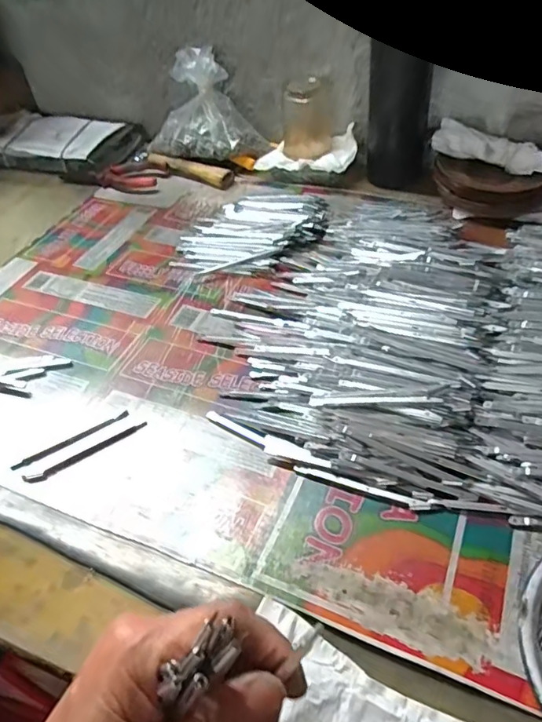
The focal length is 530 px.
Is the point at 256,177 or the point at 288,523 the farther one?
the point at 256,177

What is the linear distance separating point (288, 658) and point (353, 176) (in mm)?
569

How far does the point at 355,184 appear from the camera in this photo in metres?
0.655

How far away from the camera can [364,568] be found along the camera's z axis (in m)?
0.314

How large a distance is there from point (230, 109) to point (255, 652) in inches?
24.41

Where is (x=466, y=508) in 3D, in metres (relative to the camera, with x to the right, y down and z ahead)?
(0.123, 0.094, 0.334)

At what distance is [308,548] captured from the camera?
1.060 ft

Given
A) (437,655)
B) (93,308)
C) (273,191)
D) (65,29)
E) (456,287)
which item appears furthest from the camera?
(65,29)

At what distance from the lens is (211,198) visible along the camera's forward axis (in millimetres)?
642

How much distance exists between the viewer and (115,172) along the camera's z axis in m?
0.678

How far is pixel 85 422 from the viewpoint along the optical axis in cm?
40.7

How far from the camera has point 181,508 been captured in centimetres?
34.7

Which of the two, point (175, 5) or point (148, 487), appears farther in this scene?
point (175, 5)

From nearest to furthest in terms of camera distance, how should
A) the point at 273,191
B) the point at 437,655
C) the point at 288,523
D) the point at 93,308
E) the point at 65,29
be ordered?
the point at 437,655 < the point at 288,523 < the point at 93,308 < the point at 273,191 < the point at 65,29

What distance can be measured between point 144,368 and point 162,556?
0.173m

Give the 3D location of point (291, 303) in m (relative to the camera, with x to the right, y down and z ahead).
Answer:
(0.018, -0.051, 0.470)

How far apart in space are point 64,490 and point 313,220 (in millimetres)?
358

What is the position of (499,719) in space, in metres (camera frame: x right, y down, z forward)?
(0.111, 0.174, 0.257)

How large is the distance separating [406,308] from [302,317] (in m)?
0.088

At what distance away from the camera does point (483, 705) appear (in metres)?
0.261

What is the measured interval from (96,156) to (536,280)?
1.815 ft

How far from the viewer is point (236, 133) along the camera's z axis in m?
0.653

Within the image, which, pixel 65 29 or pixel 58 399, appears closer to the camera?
pixel 58 399
